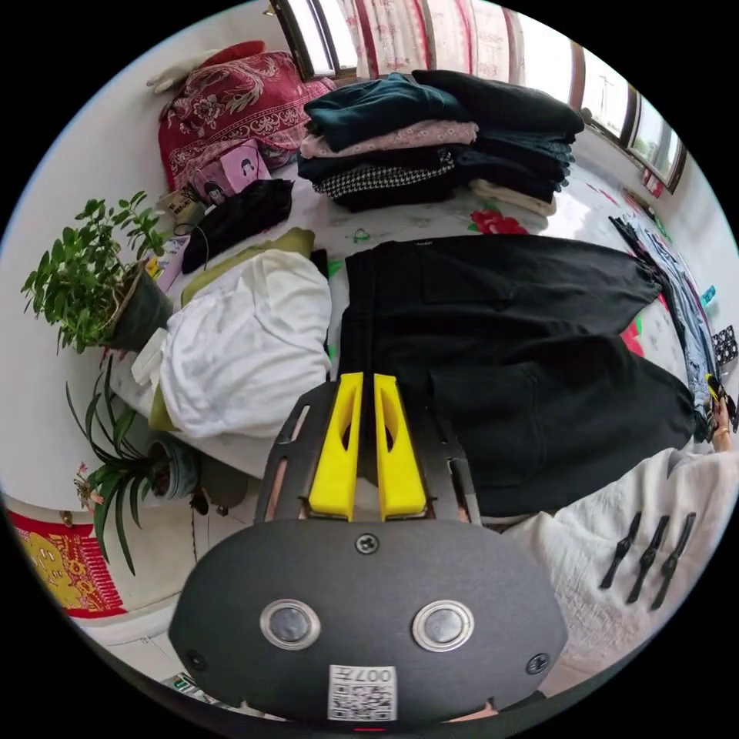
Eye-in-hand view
**Question:** Who is nearer to the camera, the spot at <428, 292> or the spot at <278, 256>?
**Answer:** Looks like the spot at <278, 256>.

**Question:** I'm trying to tell which is farther from the camera, the spot at <324, 211> or the spot at <435, 277>.
**Answer:** Probably the spot at <324, 211>.

**Question:** In terms of distance from the camera, by what margin does the spot at <360, 295> exceed the spot at <293, 342>?
**Answer:** Roughly 12.6 cm farther from the camera.

**Question:** From this vantage point, how far off is the spot at <354, 185>?
**Answer:** Close to 42.9 cm.

**Question:** Please estimate how far the spot at <435, 277> lies from the spot at <360, 295>.
**Answer:** Best guess: 15.6 cm.

